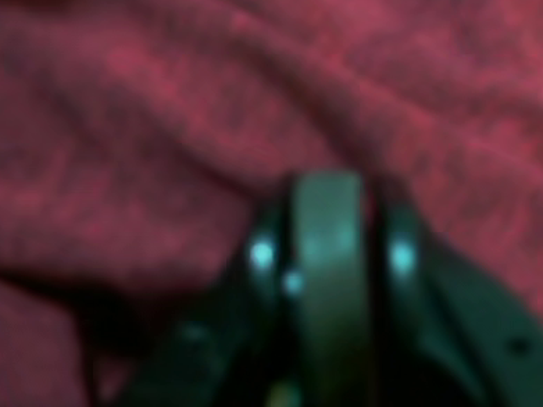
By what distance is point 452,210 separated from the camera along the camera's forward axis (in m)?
0.116

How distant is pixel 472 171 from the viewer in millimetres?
118

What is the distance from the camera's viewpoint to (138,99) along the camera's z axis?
5.17 inches

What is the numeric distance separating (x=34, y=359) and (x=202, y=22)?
6.2cm

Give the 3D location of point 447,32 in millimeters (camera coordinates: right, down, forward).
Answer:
(31, -29, 133)

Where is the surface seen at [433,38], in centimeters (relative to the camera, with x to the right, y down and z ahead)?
(2.9, -2.8, 13.3)

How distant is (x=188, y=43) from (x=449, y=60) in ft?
0.147

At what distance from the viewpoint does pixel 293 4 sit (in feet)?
0.445

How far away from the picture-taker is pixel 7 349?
0.122 meters

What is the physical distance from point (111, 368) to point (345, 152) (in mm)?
50

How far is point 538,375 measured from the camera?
0.072 metres

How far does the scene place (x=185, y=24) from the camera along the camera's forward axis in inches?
5.39

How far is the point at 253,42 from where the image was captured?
0.433 feet

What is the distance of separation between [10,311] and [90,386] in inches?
0.72

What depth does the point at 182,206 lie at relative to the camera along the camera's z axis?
12.4 centimetres

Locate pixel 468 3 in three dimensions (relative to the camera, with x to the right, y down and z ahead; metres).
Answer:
(0.035, -0.034, 0.133)

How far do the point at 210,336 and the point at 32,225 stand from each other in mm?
51
